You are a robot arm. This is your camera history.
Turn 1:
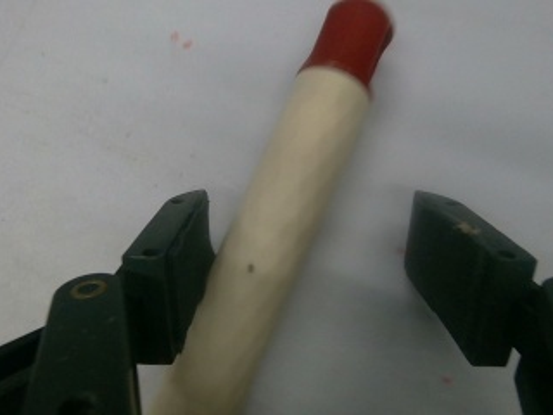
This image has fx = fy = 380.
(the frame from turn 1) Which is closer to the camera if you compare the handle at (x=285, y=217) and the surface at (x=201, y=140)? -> the handle at (x=285, y=217)
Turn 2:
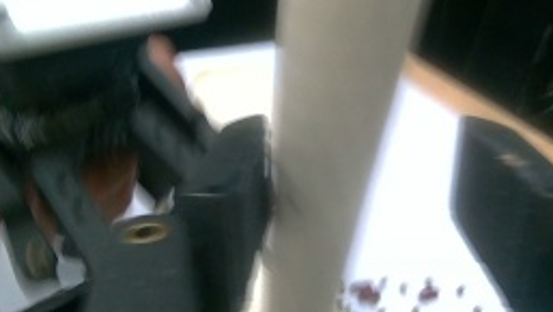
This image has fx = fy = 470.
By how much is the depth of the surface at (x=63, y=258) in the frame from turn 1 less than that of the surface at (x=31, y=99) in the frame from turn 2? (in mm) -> 32 mm
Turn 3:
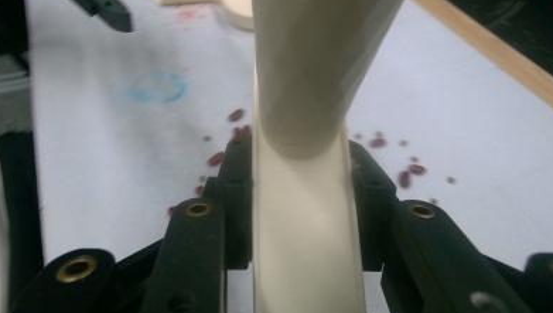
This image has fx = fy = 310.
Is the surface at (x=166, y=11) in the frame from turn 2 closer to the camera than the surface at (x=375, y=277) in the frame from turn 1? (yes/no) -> no
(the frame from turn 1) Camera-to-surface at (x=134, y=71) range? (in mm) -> approximately 139 mm
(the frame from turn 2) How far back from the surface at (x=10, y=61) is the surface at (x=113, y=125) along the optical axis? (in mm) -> approximately 37 mm
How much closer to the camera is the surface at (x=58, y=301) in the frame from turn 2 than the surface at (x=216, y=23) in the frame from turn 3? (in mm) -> 295 mm
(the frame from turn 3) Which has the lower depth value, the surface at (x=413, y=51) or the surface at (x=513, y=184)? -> the surface at (x=513, y=184)
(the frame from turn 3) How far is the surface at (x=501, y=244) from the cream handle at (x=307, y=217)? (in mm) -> approximately 236 mm
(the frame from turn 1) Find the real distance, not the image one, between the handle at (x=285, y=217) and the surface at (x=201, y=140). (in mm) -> approximately 46 mm
